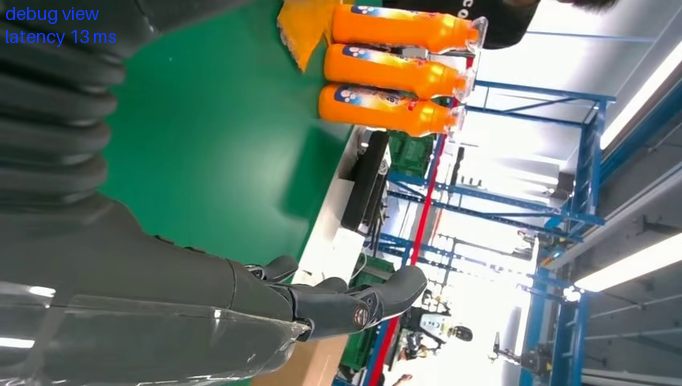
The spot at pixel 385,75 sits 657 millimetres from the camera.
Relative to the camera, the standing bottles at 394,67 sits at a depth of 647 millimetres.
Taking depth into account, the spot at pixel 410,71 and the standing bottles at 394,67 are 32 millimetres apart.
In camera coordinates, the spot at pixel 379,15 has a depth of 652 millimetres.
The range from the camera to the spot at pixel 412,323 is 3594 millimetres.
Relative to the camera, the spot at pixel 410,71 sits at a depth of 636 millimetres.
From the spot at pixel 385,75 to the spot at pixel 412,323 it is 3388 millimetres.
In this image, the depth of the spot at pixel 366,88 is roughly 689 millimetres.
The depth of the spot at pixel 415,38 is 647 millimetres.
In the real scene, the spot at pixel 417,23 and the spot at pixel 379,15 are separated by 75 millimetres, point to point.
